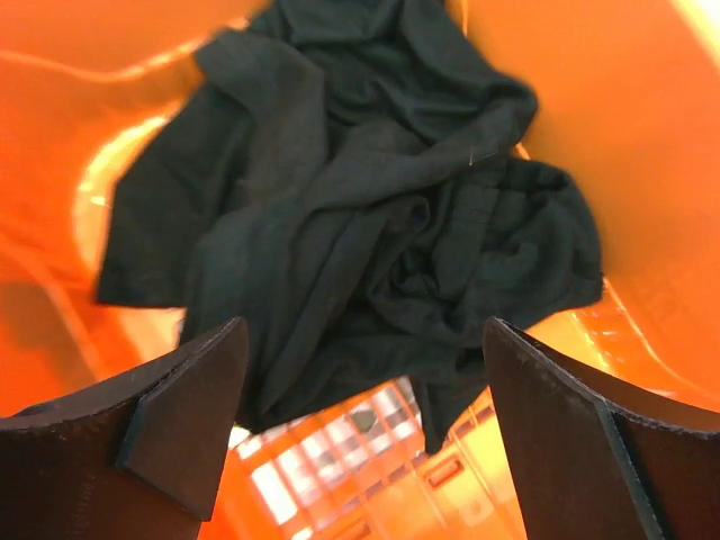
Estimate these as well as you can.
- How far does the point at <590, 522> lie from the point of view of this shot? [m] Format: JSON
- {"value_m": 0.080}
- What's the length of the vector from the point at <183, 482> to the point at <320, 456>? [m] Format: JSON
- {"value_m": 0.167}
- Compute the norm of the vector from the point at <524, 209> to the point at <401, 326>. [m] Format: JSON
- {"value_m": 0.092}
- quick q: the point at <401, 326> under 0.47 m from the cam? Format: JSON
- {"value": true}
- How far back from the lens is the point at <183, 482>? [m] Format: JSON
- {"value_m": 0.099}
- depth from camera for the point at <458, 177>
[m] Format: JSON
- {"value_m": 0.225}
